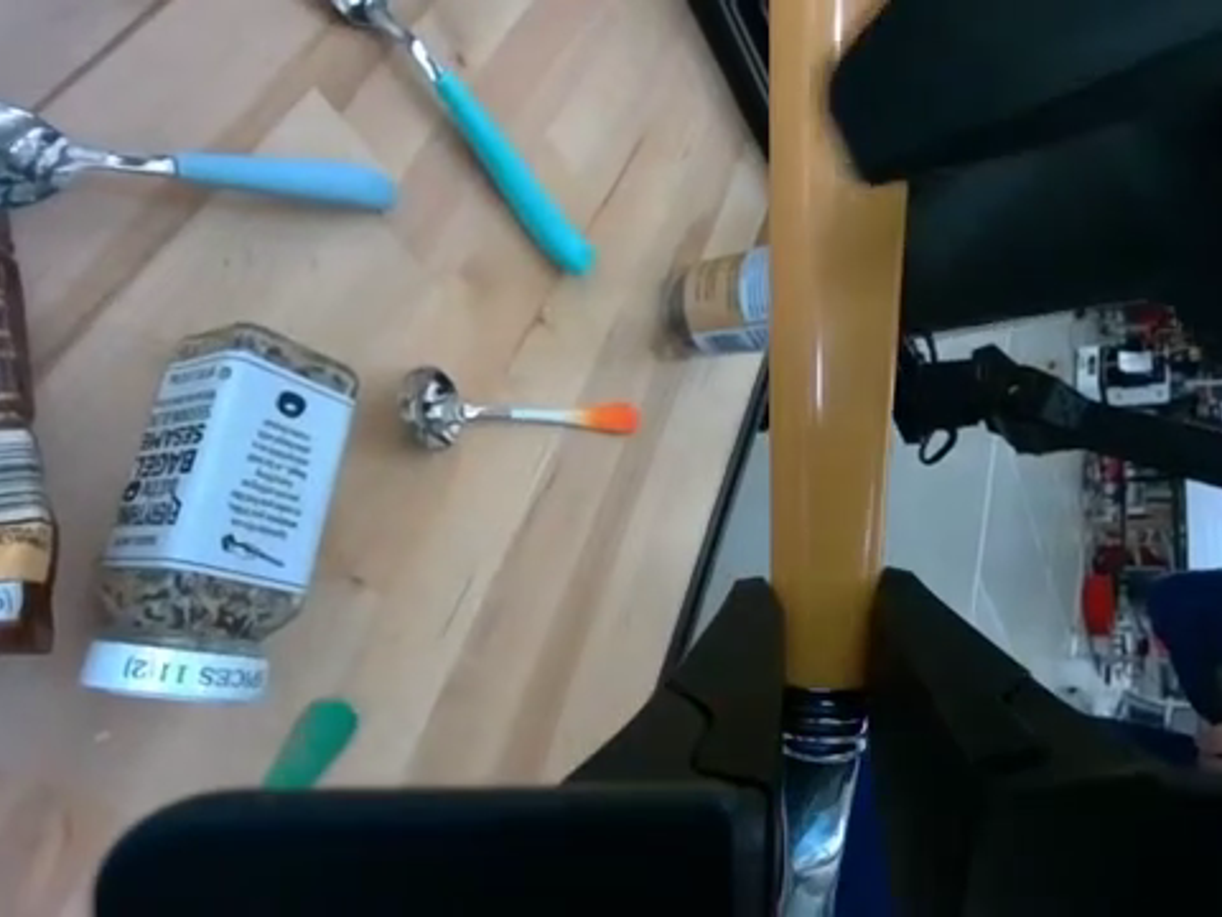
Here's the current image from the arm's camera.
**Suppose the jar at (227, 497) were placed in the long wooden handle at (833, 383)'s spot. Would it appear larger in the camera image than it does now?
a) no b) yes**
b

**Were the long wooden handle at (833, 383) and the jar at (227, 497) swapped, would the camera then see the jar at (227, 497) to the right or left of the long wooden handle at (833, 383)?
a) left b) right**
b

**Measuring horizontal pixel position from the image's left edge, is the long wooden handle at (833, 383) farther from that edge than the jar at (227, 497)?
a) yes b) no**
a

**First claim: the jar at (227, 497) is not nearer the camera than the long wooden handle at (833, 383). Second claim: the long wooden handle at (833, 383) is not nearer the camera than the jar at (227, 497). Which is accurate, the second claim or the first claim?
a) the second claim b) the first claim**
b

